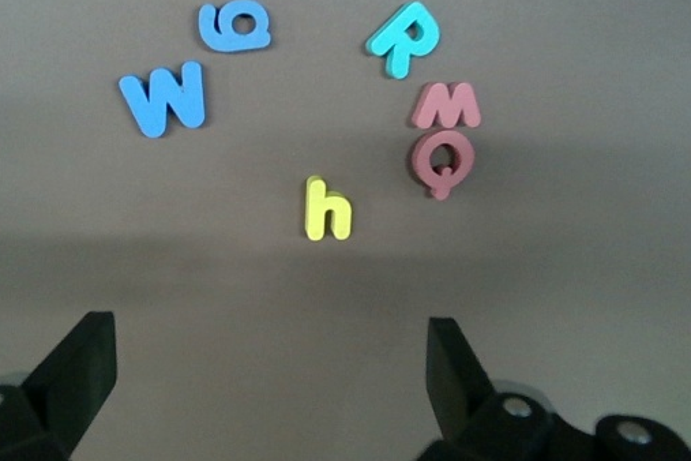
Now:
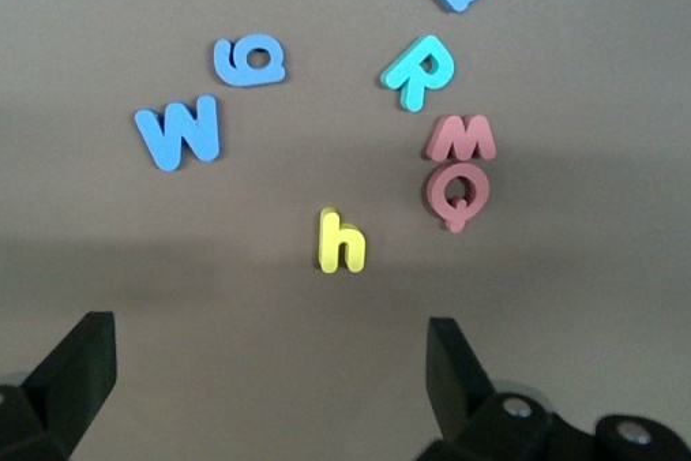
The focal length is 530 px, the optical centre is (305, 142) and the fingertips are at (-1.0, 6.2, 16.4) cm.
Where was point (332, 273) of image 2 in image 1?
[318, 241]
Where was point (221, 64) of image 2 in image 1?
[206, 30]
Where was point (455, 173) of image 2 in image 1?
[440, 141]
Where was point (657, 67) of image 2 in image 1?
[639, 38]
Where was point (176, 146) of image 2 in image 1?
[161, 113]
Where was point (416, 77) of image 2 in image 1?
[401, 43]
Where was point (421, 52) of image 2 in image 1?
[407, 19]
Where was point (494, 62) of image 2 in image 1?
[478, 29]
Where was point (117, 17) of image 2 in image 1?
out of view
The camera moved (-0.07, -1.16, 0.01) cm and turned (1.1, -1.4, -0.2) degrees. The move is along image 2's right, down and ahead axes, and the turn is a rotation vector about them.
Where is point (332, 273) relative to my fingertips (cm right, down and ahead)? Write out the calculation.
In image 1: (318, 241)
Lens distortion: small
With the camera's turn undone = (318, 241) rotated by (-1.1, 1.4, 0.2) degrees = (331, 252)
Shift in y = 252 - 273 = -21 px
Pixels from centre = 252 - 142 = 110 px
Depth = (focal length · move down - pixels from centre · move ahead) / shift = (530 · (-1.16) - 110 · 0.01) / (-21) = (-614.8 - 1.1) / (-21) = -615.9 / (-21) = 29.3 cm
Right of the camera = (x - centre x) · depth / focal length = (332 - 305) · 29.3 / 530 = 1.5 cm
Down from the camera = (y - centre y) · depth / focal length = (273 - 142) · 29.3 / 530 = 7.2 cm
From the fingertips = (right, down, depth) - fingertips = (1.5, 7.2, 29.3) - (-1.0, 6.2, 16.4) = (2.5, 1.0, 12.9) cm
Would closing now pinch that exact spot? no
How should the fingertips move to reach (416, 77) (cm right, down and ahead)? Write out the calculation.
In image 1: (401, 43)
Lens distortion: small
With the camera's turn undone = (401, 43) rotated by (-1.1, 1.4, 0.2) degrees = (414, 53)
Shift in y = 53 - 77 = -24 px
Pixels from centre = 53 - 142 = -89 px
Depth = (focal length · move down - pixels from centre · move ahead) / shift = (530 · (-1.16) - (-89) · 0.01) / (-24) = (-614.8 - (-0.89)) / (-24) = -613.91 / (-24) = 25.6 cm
Right of the camera = (x - centre x) · depth / focal length = (416 - 305) · 25.6 / 530 = 5.4 cm
Down from the camera = (y - centre y) · depth / focal length = (77 - 142) · 25.6 / 530 = -3.1 cm
From the fingertips = (right, down, depth) - fingertips = (5.4, -3.1, 25.6) - (-1.0, 6.2, 16.4) = (6.4, -9.3, 9.2) cm
Would closing now pinch that exact spot? no
